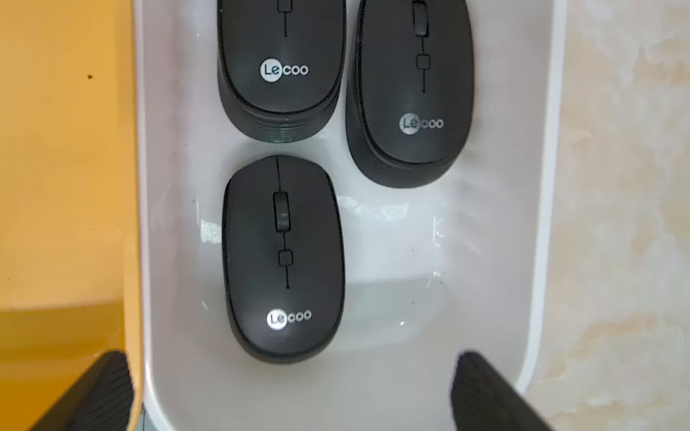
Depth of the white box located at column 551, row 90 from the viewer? Around 7.2in.
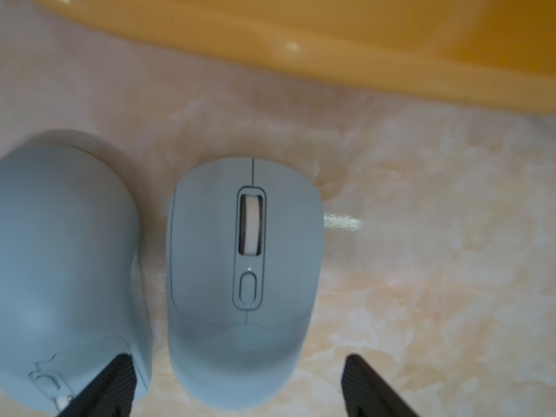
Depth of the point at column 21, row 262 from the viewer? Around 3.1in.
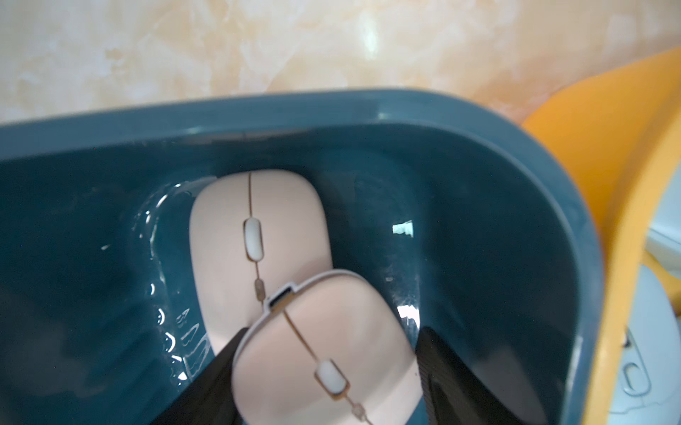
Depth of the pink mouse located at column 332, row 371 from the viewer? Around 3.0in.
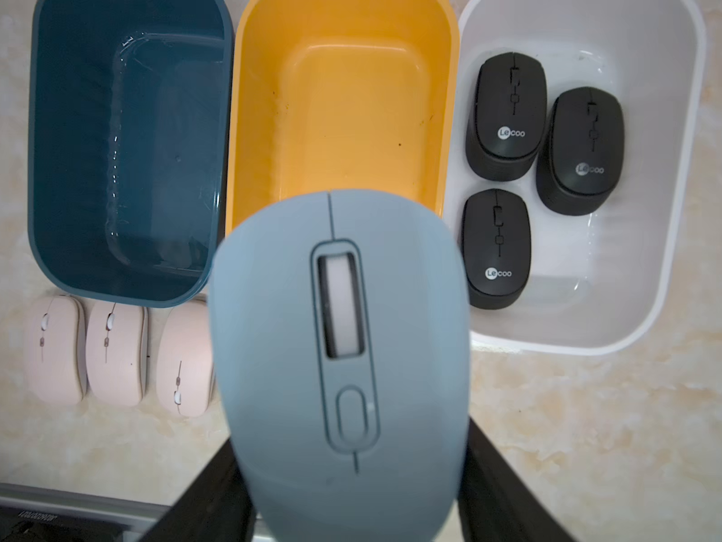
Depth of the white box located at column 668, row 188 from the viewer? Around 8.2in.
